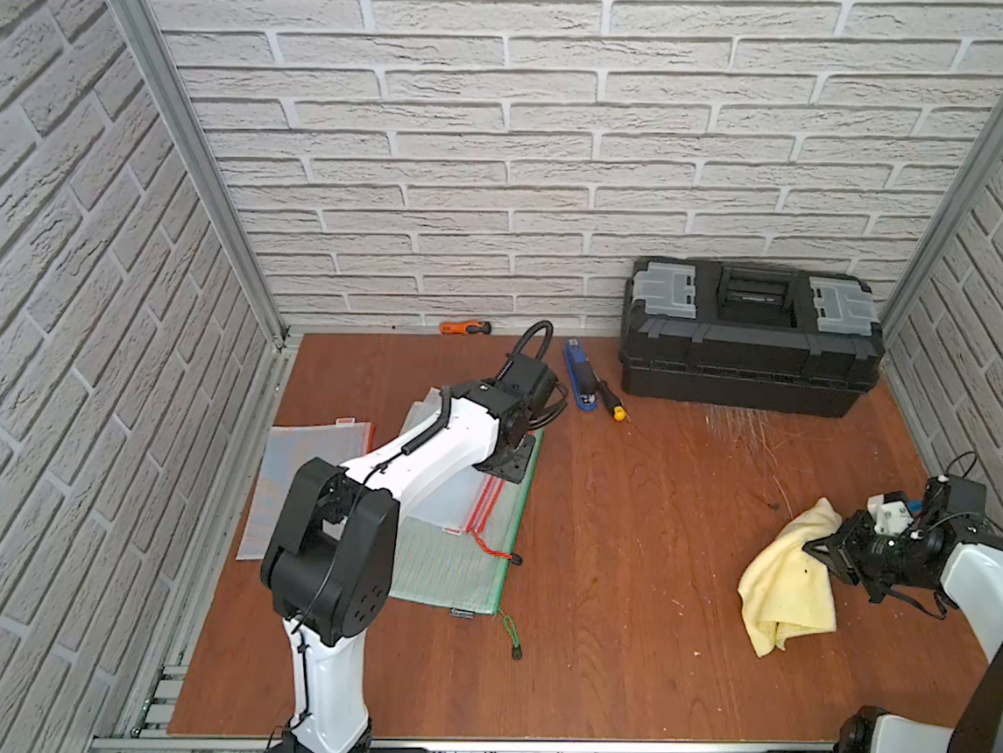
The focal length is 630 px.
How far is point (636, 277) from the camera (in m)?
1.083
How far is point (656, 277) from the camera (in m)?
1.080
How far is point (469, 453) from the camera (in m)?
0.644
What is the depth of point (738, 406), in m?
1.119
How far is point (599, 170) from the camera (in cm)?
101.0
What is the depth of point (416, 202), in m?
1.054
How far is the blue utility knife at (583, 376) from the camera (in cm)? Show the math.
Physical size ~ 14.4 cm
Edges: (572, 338), (594, 413)
Size in pixels = sqrt((594 - 572)**2 + (413 - 338)**2) = 78 px
Distance from the camera = focal length * physical size / size in pixels = 630 * 14.4 / 78 = 116.3 cm
